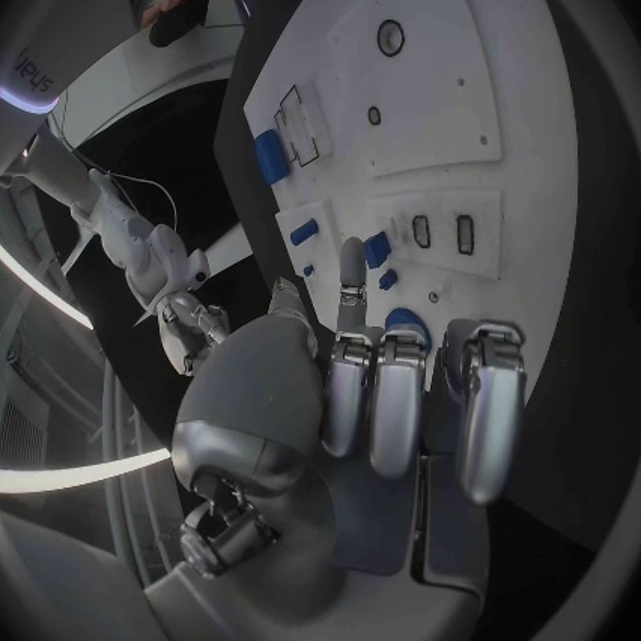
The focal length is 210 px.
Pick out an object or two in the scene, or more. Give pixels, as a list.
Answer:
- knob [405,322]

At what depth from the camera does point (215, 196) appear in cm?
117.6

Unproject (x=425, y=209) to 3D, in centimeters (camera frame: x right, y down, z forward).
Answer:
(7.9, -6.5, 13.4)

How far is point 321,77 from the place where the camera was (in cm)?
13.9

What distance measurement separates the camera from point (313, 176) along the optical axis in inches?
8.94

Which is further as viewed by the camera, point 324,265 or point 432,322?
point 324,265

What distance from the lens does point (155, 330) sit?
3.576 feet

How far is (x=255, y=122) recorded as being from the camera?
255mm

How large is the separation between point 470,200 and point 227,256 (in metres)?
1.519

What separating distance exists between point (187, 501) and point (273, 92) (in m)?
1.682

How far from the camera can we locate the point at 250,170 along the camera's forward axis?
1.228 feet

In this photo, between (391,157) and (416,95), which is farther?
(391,157)

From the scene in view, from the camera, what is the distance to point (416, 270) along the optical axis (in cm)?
18.0

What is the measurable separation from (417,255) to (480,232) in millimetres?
60

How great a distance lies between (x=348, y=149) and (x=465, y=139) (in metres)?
0.111

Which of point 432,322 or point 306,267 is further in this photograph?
point 306,267

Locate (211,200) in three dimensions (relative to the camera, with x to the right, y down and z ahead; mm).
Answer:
(-729, -639, 1169)

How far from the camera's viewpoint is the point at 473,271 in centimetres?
12.5
